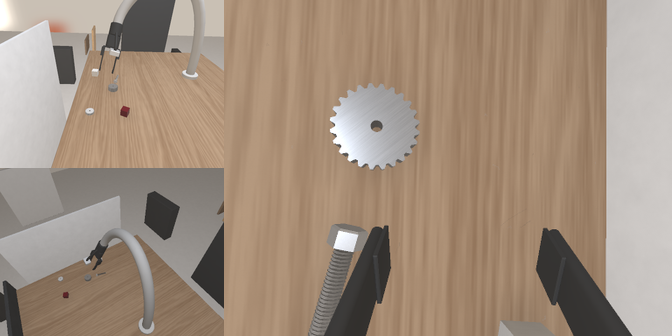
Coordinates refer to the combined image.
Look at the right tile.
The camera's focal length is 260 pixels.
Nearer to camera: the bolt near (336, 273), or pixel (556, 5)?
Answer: the bolt near (336, 273)
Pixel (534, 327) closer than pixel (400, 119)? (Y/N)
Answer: N
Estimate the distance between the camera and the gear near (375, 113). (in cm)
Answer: 15.1 cm
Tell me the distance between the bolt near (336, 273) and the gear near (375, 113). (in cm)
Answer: 9.4 cm
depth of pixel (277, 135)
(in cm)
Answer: 15.7 cm
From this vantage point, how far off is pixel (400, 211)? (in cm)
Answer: 17.4 cm
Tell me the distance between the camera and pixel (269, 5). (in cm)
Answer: 15.8 cm
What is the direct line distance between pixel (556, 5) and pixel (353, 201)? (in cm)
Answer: 21.6 cm
